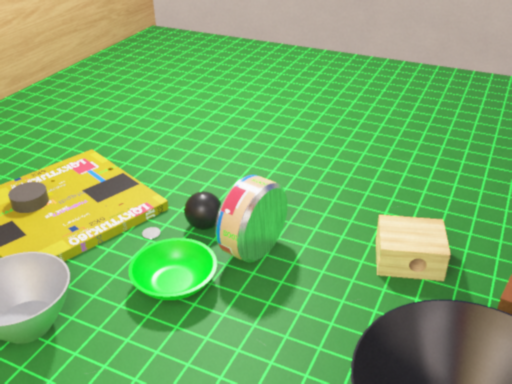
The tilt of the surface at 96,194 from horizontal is 0 degrees.
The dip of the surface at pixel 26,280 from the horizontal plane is 62 degrees.
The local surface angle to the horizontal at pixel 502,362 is 53 degrees.
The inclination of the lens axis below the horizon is 34 degrees.
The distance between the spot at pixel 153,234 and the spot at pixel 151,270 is 6.5 centimetres.
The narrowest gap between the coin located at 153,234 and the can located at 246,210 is 8.5 centimetres.
